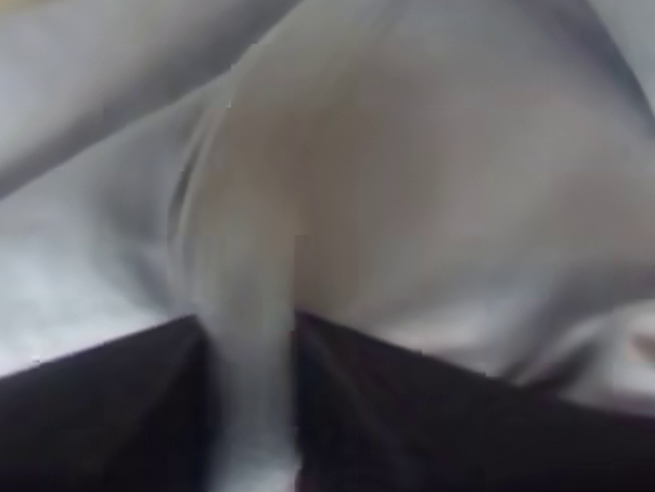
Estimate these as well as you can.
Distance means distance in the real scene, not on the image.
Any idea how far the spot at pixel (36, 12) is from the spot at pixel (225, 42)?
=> Taking depth into account, the spot at pixel (36, 12) and the spot at pixel (225, 42) are 55 millimetres apart.
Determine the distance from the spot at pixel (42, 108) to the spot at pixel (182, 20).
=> Straight-line distance, the spot at pixel (42, 108) to the spot at pixel (182, 20): 46 millimetres.
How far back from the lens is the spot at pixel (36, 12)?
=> The z-distance from the camera to the spot at pixel (36, 12) is 172 millimetres.
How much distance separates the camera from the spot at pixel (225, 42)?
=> The depth of the spot at pixel (225, 42) is 182 millimetres.
